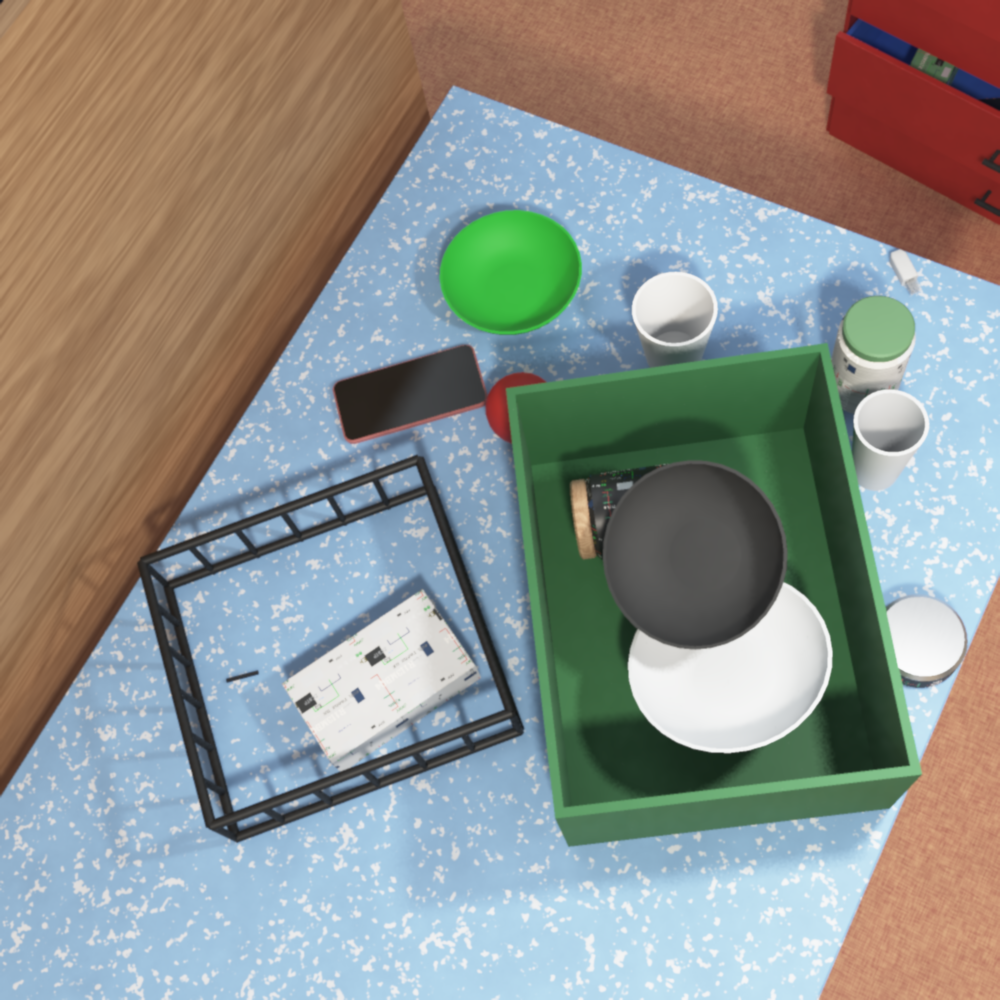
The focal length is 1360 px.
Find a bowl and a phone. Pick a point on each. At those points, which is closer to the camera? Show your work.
Bowl: pixel (695, 554), depth ≈ 124.1 cm
Phone: pixel (409, 394), depth ≈ 146.5 cm
Depths: 124.1 < 146.5
Closer to the camera: bowl
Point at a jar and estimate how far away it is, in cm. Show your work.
Position in the image: (872, 349)
Opposite edges: (835, 342), (905, 367)
Size in pixels = sqrt((905 - 835)^2 + (367 - 342)^2) = 74 px
True size ≈ 7.0 cm
Depth = focal length * true size / size in pixels = 1360 * 7.0 / 74 = 128.6 cm
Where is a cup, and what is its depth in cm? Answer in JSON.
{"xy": [886, 432], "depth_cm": 135.4}
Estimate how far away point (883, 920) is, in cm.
204.4
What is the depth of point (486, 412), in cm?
140.6
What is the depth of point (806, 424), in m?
1.382
